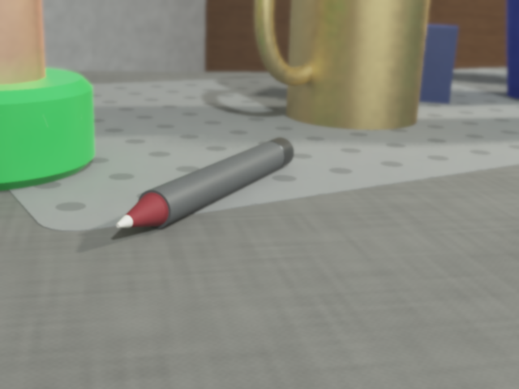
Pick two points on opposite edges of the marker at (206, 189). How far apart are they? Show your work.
Real size ~ 1.2 cm
Opposite edges: (196, 170), (212, 201)
Apparent size = sqrt((212 - 196)**2 + (201 - 170)**2) = 35 px
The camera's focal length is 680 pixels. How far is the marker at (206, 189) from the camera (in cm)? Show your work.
Distance = focal length * real size / apparent size = 680 * 1.2 / 35 = 23.3 cm
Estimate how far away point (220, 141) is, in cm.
32.9
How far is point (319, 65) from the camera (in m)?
0.368
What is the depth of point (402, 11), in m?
0.356
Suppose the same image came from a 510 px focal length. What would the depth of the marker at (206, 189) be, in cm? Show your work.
Distance = focal length * real size / apparent size = 510 * 1.2 / 35 = 17.5 cm
